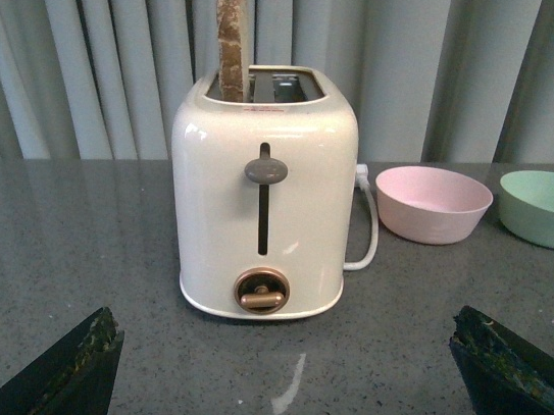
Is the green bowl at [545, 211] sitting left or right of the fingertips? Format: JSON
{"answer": "right"}
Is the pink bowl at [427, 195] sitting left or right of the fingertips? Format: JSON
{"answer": "right"}
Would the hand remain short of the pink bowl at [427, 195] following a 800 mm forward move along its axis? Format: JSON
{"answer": false}
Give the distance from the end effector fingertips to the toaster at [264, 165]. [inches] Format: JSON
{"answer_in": 5.2}
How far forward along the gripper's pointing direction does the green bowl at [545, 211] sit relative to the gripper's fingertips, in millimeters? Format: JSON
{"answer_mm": 266}
